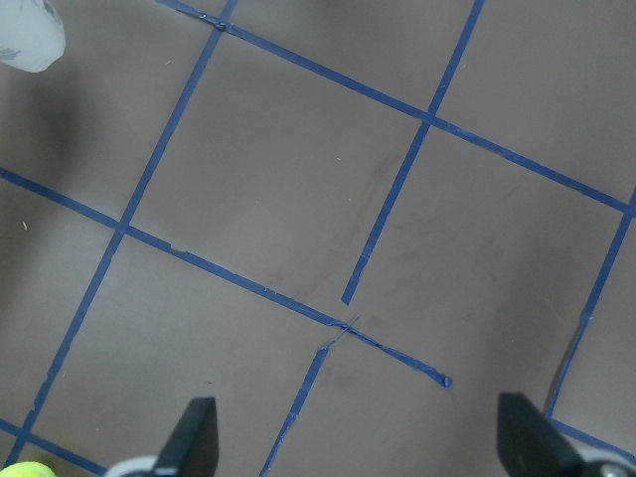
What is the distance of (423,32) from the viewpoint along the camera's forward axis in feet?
1.63

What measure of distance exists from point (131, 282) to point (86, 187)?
0.365ft

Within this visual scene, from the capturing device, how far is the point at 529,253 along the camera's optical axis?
0.49 m

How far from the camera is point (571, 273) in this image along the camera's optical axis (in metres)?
0.49

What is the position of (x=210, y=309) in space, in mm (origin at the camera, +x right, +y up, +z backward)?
(-114, -72, -482)

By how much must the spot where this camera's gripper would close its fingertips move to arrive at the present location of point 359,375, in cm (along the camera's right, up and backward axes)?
(3.0, -8.3, -32.2)

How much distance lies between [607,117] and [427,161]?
201 mm

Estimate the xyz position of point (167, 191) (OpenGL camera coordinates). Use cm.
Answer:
(-16.0, 5.2, -48.6)

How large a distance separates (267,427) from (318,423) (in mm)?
53

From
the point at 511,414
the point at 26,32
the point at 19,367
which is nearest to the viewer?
the point at 511,414

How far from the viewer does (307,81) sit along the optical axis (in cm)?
49.3

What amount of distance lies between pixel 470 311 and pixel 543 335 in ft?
0.27

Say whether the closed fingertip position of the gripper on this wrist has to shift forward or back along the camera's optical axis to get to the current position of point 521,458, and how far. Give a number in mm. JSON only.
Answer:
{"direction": "back", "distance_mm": 32}

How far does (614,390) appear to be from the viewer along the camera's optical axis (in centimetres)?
48.5

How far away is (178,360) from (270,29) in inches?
14.32

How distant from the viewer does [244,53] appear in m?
0.49

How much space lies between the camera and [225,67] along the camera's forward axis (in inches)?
19.36

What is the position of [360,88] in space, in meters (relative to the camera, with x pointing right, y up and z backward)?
(0.044, 0.162, -0.493)

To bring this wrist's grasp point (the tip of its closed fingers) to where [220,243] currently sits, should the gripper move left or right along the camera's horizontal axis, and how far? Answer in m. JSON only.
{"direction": "left", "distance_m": 0.116}

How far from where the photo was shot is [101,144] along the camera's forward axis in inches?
19.15

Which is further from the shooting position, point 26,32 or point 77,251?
point 77,251

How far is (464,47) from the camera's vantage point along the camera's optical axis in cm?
49.7

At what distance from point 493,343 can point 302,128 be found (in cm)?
30.3

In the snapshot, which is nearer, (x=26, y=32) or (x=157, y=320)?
(x=26, y=32)

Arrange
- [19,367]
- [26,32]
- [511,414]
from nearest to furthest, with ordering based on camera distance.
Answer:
[511,414], [26,32], [19,367]

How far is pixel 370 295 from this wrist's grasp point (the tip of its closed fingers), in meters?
0.33

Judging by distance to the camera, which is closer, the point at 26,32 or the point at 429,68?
the point at 26,32
